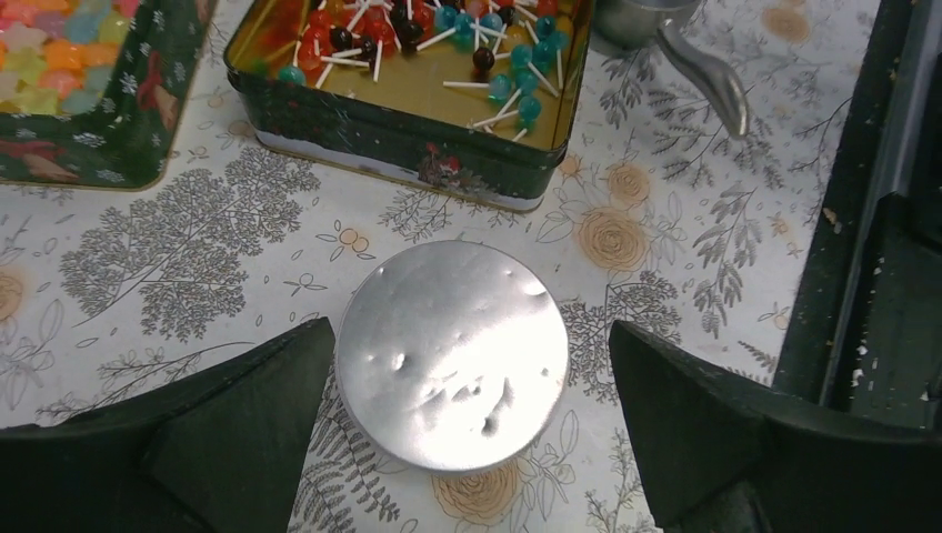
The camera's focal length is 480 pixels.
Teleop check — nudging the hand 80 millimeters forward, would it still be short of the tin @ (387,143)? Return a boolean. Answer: true
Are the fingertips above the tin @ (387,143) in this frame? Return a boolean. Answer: false
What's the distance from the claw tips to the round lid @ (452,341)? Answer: 19 millimeters
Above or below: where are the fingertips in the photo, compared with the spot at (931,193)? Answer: below
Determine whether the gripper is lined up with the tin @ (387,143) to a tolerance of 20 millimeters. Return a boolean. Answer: false
